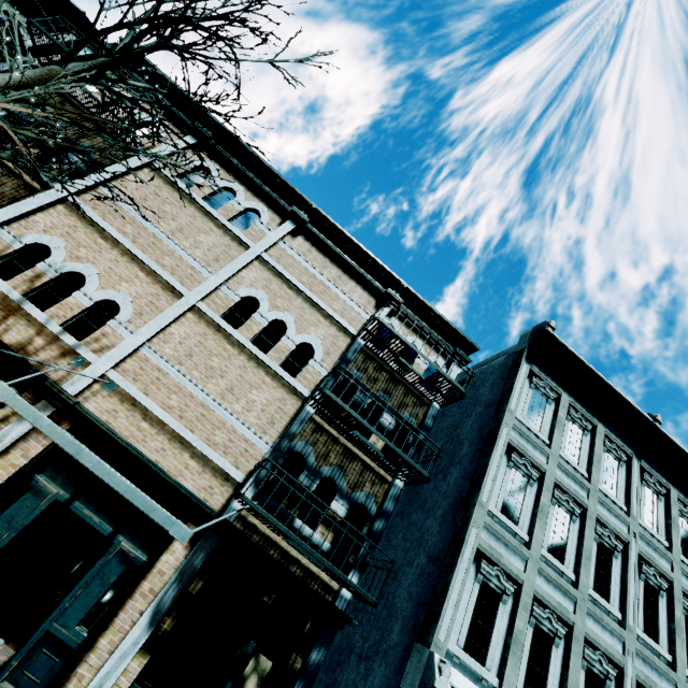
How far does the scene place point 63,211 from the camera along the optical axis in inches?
328

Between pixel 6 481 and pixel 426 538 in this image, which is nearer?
pixel 6 481

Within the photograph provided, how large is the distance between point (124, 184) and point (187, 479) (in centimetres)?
792

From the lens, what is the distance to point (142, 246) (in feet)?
28.7

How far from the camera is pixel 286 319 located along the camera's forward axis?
954 centimetres

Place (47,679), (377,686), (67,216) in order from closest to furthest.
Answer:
(47,679) → (377,686) → (67,216)

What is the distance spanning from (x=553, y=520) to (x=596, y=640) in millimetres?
2511

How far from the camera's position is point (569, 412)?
11.3m

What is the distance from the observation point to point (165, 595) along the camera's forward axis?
6.08 meters

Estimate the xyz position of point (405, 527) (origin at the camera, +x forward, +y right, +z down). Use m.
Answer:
(10.24, 1.84, 5.46)

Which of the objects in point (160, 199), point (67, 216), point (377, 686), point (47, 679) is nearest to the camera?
point (47, 679)

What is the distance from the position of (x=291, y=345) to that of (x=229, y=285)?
2345 millimetres

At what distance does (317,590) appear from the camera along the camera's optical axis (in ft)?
23.6

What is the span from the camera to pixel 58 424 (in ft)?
21.6

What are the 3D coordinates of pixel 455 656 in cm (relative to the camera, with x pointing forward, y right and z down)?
(686, 222, 622)

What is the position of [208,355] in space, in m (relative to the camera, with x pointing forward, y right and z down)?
(8.29, -3.28, 0.27)

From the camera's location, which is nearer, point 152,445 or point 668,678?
point 152,445

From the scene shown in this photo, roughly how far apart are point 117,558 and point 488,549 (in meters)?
7.69

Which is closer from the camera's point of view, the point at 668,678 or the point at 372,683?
the point at 372,683

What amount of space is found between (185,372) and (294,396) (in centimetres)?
261

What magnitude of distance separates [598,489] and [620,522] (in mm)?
1114

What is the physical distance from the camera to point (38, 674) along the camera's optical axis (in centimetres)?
536

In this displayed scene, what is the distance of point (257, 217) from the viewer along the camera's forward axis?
1089 cm
